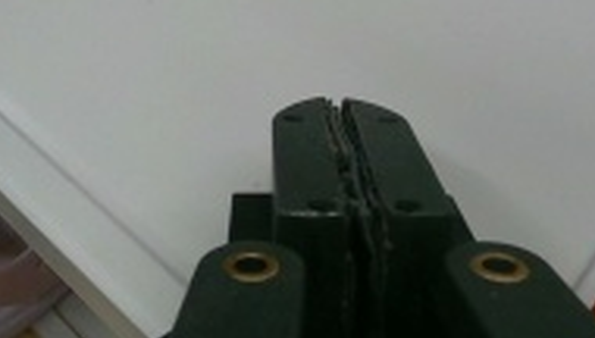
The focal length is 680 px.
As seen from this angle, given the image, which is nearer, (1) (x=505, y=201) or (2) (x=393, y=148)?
(2) (x=393, y=148)

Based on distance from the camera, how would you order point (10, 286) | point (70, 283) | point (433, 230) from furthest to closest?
point (10, 286) > point (70, 283) > point (433, 230)

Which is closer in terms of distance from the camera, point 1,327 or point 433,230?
point 433,230

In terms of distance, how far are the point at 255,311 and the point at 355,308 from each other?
23 mm

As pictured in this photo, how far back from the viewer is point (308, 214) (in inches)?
3.02

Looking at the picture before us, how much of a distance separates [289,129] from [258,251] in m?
0.03

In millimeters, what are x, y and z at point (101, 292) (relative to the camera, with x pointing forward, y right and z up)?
(85, -24, -15)

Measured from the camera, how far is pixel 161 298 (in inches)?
3.24

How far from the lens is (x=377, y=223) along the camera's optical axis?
0.08m

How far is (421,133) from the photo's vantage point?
0.400ft

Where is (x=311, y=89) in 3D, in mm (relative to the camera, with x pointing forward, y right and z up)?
(128, 3, 15)

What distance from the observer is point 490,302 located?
65mm

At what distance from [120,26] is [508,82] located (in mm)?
78

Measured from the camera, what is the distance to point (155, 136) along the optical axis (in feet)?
0.40

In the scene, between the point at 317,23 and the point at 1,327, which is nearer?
the point at 317,23

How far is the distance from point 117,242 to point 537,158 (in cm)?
7.1

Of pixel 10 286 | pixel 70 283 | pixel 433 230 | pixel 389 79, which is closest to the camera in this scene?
pixel 433 230

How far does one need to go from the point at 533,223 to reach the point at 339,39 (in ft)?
0.17

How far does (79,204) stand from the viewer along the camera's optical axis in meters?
0.11

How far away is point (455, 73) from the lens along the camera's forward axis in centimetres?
13.1

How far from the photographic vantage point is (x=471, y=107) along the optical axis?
0.412 feet

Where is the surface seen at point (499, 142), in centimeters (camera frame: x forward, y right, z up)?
(12.1, 3.5, 0.5)

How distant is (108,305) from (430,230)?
0.131 feet
